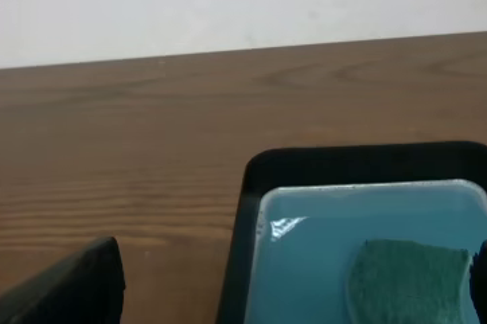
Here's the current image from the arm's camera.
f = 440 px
Q1. How far left or right of the fingertips is the green sponge, in centimeters?
A1. 5.9 to the right

Q2. Along the approach direction, how far is the green sponge past the fingertips, in centimeters? Digits only.
A2. 10.2

Q3. According to the camera on the gripper, do we move up or down to point at the green sponge?
A3. down

